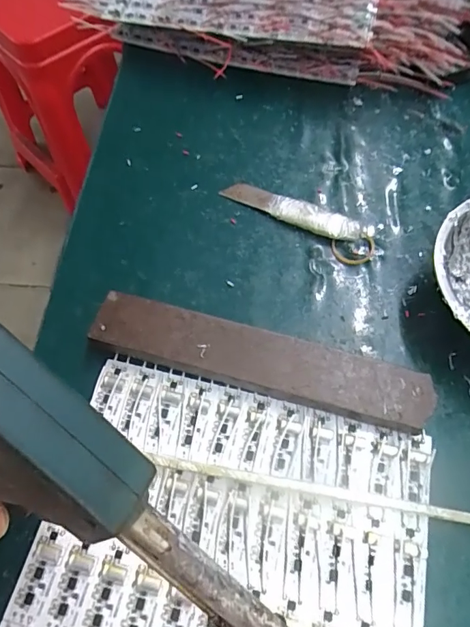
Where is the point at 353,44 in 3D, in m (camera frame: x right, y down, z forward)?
(0.094, -0.213, 0.354)

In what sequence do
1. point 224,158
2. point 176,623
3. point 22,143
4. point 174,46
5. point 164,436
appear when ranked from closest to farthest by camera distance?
point 176,623, point 164,436, point 224,158, point 174,46, point 22,143

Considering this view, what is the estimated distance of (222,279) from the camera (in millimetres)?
303

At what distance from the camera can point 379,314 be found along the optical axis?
0.955 ft

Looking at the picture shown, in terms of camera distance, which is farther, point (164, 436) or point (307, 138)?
point (307, 138)

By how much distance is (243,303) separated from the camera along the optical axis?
29.8 centimetres

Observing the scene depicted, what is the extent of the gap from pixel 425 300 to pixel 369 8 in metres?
0.241

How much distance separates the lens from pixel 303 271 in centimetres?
30.4

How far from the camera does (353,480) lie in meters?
0.246

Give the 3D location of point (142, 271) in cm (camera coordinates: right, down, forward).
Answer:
(-6.4, -2.9, 30.7)

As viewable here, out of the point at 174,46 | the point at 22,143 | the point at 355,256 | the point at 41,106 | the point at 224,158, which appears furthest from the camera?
the point at 22,143

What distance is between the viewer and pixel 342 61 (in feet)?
1.237

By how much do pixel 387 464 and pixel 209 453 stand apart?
99 millimetres

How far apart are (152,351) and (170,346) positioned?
0.011 metres

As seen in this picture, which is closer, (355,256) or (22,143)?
(355,256)

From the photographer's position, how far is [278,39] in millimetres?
357

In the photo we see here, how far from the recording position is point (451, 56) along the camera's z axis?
329 mm

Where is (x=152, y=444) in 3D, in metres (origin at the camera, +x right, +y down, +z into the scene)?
(-0.047, 0.074, 0.254)

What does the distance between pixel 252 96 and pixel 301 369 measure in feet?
0.820

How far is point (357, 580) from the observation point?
0.224 metres

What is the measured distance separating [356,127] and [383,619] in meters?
0.333

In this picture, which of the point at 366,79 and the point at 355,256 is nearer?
the point at 355,256

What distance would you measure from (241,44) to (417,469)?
0.348m
